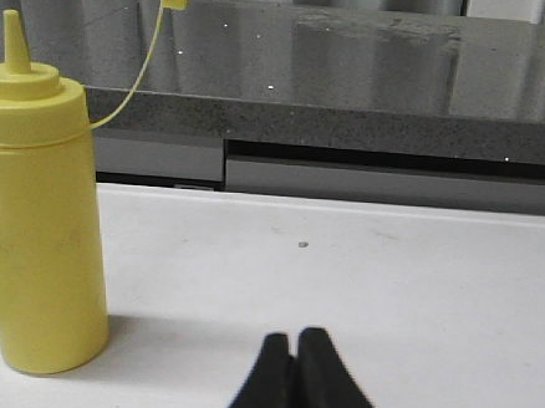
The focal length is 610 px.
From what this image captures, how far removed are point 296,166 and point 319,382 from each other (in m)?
0.512

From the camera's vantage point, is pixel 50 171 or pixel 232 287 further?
pixel 232 287

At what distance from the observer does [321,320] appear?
1.390 feet

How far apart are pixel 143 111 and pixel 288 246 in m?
0.190

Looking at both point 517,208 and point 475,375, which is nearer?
point 475,375

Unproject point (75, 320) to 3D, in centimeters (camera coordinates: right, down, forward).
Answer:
(-11.2, 6.6, 35.4)

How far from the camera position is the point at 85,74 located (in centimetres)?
60.8

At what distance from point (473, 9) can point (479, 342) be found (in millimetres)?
848

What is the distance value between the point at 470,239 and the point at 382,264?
9.8cm

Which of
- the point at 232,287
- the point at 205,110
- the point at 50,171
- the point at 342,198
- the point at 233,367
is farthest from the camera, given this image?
the point at 342,198

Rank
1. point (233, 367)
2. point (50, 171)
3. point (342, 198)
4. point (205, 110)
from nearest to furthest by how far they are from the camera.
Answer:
point (50, 171), point (233, 367), point (205, 110), point (342, 198)

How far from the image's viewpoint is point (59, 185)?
1.033 feet

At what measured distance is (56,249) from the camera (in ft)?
1.079

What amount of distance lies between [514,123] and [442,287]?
0.180 m

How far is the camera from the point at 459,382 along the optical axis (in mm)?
372

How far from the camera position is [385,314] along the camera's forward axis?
43.4 cm

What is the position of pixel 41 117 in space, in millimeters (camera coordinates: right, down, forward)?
(-110, -41, 299)

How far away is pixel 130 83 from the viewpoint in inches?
23.09

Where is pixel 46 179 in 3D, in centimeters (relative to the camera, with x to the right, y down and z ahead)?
(-11.2, -1.2, 31.0)

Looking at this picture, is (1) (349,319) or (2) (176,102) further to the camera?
(2) (176,102)

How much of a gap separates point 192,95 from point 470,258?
0.287m

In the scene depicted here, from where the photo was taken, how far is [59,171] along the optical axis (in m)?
0.312

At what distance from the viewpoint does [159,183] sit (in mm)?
628
